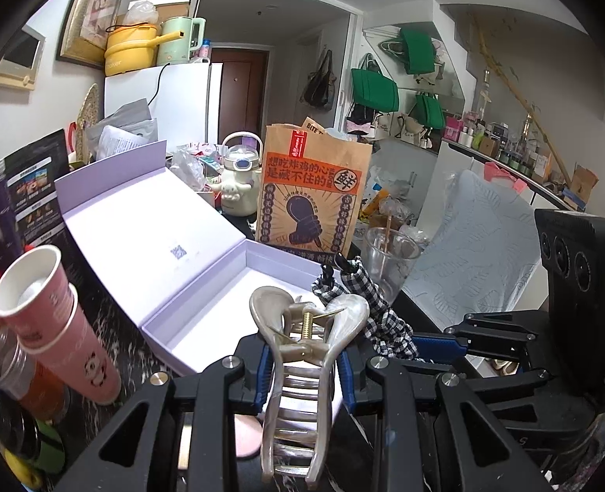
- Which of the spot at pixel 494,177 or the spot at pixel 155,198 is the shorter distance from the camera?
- the spot at pixel 155,198
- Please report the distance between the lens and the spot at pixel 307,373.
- 0.084 m
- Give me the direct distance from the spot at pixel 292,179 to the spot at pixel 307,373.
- 0.290 m
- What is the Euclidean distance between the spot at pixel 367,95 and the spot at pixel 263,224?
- 1.704 m
